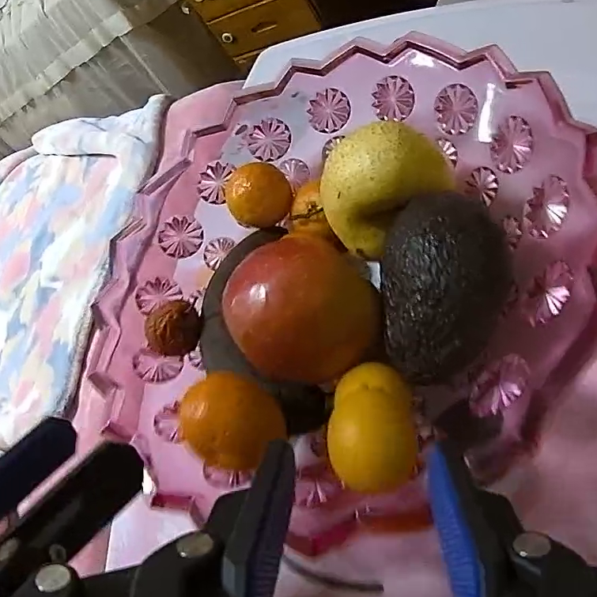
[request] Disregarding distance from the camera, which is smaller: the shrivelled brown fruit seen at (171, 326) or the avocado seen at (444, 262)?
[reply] the shrivelled brown fruit
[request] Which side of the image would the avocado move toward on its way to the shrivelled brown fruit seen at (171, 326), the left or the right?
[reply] left
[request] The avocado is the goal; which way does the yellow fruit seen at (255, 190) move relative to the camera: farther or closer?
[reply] closer
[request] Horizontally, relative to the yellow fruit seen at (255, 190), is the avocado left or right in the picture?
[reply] right
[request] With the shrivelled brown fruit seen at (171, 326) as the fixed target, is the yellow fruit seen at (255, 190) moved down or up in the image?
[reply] down
